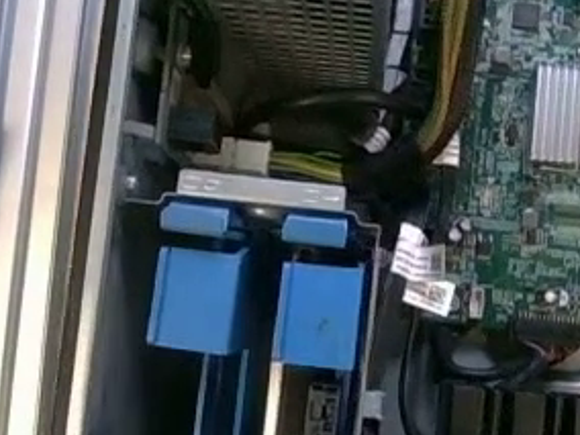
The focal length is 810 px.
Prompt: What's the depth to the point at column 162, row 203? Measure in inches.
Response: 8.4 in

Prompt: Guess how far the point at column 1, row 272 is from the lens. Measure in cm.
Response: 37.7 cm

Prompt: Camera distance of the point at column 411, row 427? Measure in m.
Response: 0.320 m

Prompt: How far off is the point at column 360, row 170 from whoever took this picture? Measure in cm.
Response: 27.9 cm

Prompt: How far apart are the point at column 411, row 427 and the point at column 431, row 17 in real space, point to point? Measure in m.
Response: 0.167 m

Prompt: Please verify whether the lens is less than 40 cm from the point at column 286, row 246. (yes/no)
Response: yes

